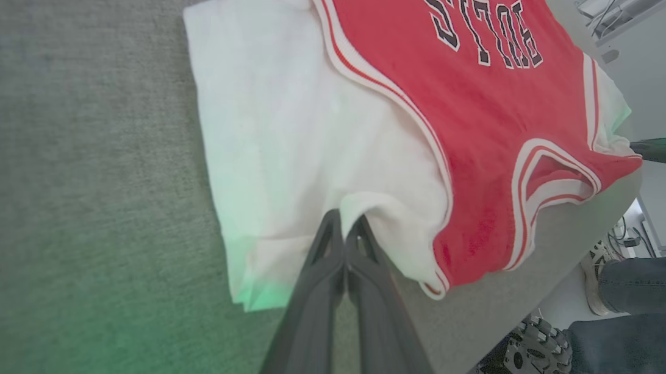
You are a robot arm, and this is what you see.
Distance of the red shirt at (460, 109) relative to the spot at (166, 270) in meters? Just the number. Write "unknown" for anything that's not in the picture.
0.158

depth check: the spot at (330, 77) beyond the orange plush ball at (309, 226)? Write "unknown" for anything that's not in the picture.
unknown

